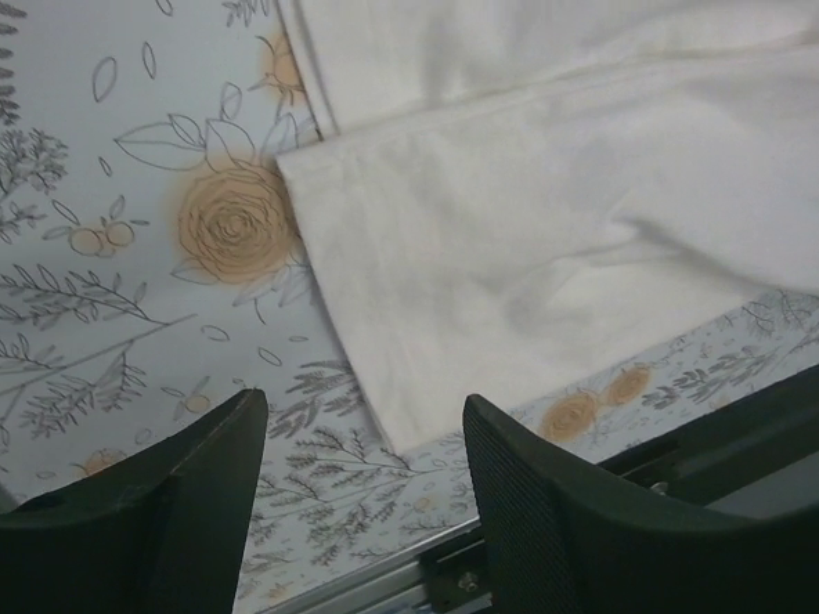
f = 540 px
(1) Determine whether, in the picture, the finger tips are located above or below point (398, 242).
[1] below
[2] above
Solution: 1
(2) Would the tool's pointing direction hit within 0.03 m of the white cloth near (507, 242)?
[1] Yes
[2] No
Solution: 2
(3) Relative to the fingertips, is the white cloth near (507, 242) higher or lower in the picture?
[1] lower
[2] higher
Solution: 2
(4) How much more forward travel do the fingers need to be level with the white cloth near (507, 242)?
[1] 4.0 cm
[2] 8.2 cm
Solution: 2
